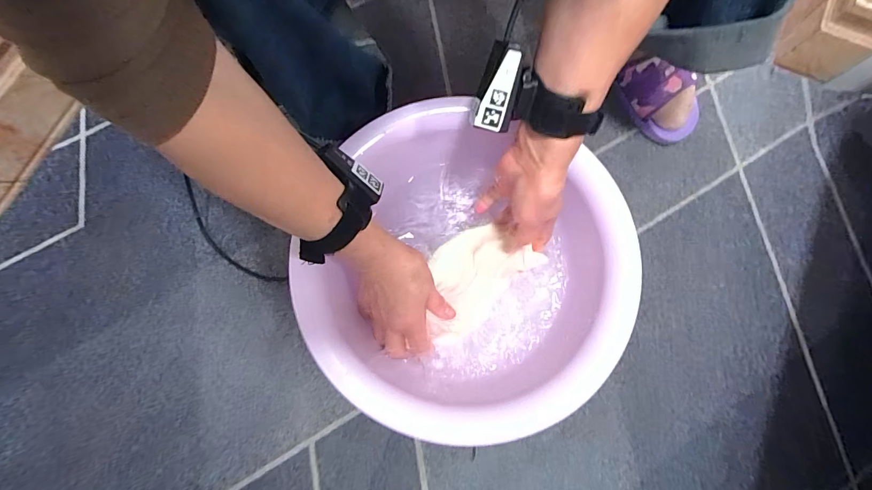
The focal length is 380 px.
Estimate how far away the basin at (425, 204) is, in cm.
44.4
